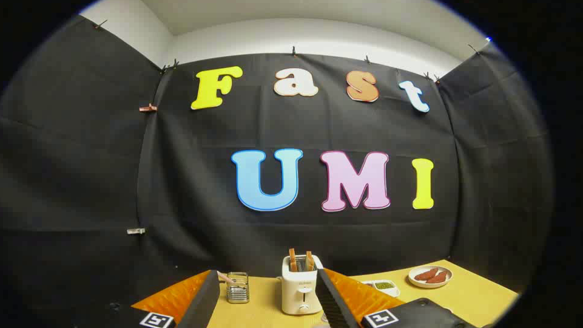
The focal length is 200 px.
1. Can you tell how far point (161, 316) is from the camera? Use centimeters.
4.8 centimeters
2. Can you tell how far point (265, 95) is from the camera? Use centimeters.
100.4 centimeters
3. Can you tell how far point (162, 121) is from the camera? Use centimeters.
89.1 centimeters
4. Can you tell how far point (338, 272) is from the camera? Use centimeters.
79.1 centimeters
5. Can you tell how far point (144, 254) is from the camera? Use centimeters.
66.3 centimeters
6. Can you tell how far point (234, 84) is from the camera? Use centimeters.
101.0 centimeters
